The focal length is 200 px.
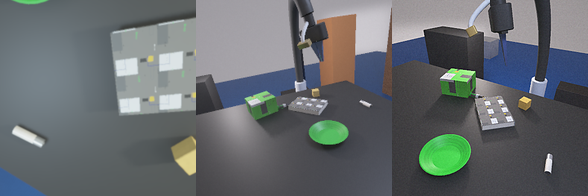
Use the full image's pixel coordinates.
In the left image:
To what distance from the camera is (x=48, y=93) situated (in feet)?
1.224

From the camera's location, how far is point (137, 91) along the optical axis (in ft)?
1.062

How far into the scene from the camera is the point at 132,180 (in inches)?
16.41

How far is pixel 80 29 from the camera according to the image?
328mm

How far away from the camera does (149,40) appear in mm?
297

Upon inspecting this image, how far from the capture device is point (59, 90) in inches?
14.49

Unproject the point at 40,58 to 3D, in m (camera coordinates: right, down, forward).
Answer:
(-0.099, -0.066, 0.352)

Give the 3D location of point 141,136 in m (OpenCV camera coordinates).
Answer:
(0.080, 0.074, 0.378)

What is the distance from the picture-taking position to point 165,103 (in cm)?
32.5

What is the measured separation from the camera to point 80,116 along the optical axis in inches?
14.99
